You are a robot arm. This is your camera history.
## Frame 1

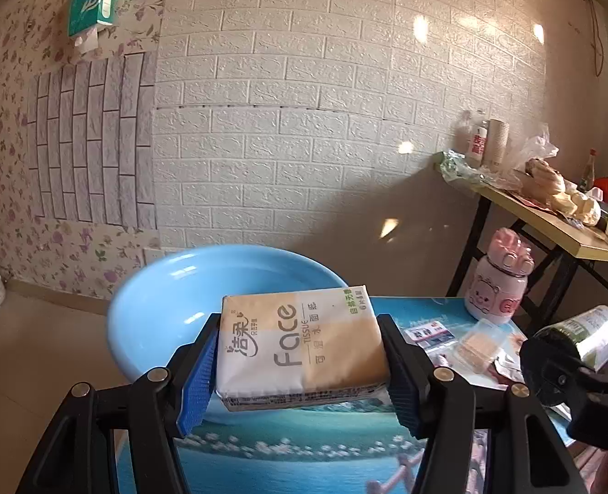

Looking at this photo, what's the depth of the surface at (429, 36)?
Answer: 616 mm
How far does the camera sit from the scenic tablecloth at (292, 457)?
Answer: 206 mm
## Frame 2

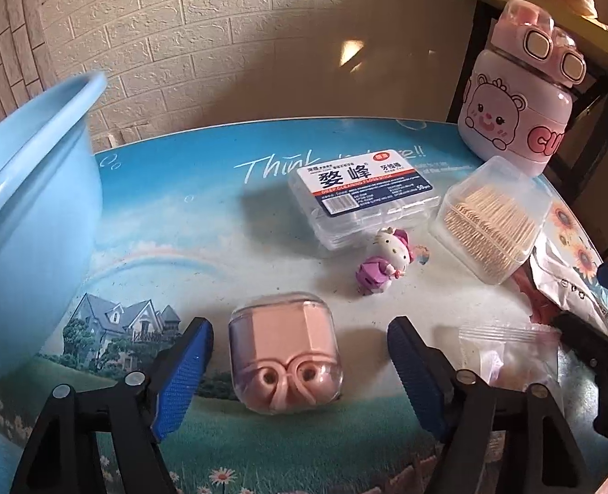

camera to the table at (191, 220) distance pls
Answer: 165 mm
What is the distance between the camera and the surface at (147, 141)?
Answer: 230 mm
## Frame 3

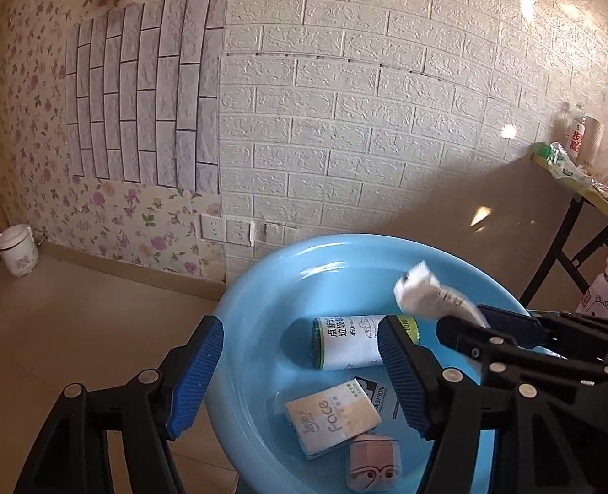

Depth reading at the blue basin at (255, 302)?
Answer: 192 mm
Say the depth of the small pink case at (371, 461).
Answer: 146 mm
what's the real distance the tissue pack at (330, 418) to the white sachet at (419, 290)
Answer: 113 mm
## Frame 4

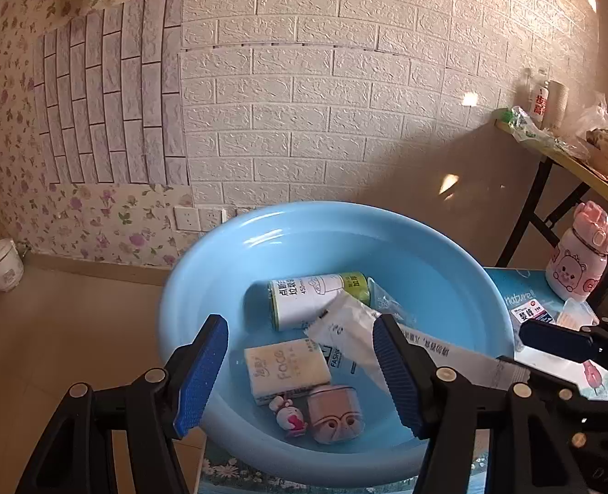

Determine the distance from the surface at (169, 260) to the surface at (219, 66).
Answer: 695 mm
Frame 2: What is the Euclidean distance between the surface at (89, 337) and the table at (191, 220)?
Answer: 95 mm
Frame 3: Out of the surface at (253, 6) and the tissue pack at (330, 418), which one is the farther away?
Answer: The surface at (253, 6)
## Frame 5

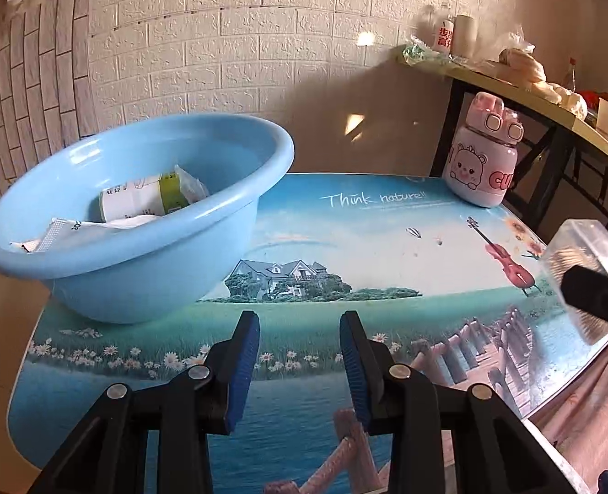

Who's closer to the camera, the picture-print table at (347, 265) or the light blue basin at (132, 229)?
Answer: The light blue basin
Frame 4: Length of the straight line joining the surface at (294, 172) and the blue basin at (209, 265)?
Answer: 592 mm
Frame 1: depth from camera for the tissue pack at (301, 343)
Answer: 97 mm
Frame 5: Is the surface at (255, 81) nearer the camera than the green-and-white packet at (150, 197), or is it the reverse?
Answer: The green-and-white packet at (150, 197)
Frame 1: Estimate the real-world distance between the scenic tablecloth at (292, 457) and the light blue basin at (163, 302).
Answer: 231 mm
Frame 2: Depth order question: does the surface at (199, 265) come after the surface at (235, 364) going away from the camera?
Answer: Yes
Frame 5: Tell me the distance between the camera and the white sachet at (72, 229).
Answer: 98 mm
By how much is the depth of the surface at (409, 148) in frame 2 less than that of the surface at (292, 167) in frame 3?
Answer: 504 mm
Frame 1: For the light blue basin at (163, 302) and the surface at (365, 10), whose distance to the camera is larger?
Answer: The surface at (365, 10)
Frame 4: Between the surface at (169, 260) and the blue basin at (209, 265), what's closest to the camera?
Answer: The blue basin at (209, 265)
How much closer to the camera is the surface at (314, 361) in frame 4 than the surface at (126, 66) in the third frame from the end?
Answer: 362 mm
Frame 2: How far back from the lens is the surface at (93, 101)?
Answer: 87 mm
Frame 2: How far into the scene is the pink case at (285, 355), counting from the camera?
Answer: 90 mm
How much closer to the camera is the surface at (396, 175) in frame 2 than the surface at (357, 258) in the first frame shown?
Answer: 798 mm
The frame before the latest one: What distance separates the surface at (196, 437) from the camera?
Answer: 628 mm
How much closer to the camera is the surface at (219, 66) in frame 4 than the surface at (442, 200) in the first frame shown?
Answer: 290 mm
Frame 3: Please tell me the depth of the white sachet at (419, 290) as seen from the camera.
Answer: 158 mm
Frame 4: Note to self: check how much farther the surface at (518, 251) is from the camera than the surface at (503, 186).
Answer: 158 mm
